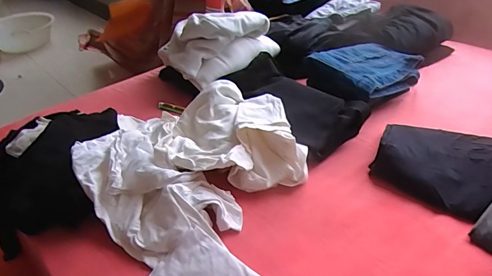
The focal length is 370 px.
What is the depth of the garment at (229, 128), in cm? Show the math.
Endpoints: (175, 125), (308, 173)
Physical span ≈ 29.7 cm
Apparent span = √((308 − 175)² + (173 − 125)²) = 141 px
Depth = focal length × physical span ÷ apparent span = 370 × 29.7 ÷ 141 = 77.9 cm
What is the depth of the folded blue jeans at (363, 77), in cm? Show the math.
Endpoints: (303, 61), (418, 80)
Physical span ≈ 30.9 cm
Apparent span = √((418 − 303)² + (80 − 61)²) = 117 px
Depth = focal length × physical span ÷ apparent span = 370 × 30.9 ÷ 117 = 97.7 cm
